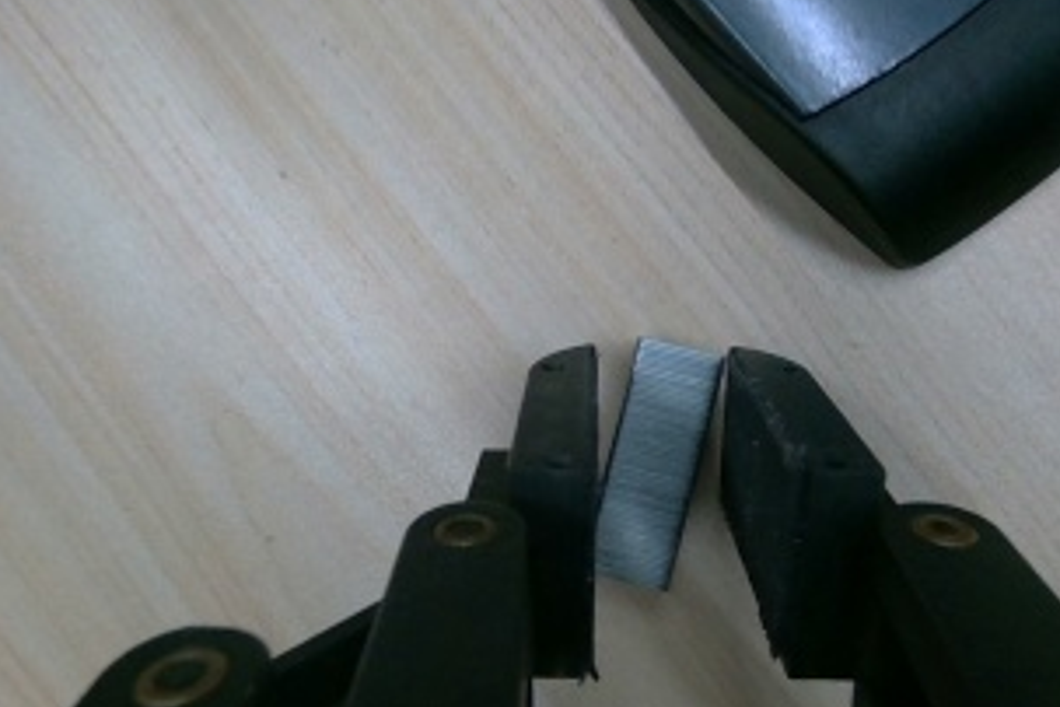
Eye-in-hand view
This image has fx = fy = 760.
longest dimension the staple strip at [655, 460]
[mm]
30 mm.

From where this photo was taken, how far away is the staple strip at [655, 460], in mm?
94 mm.

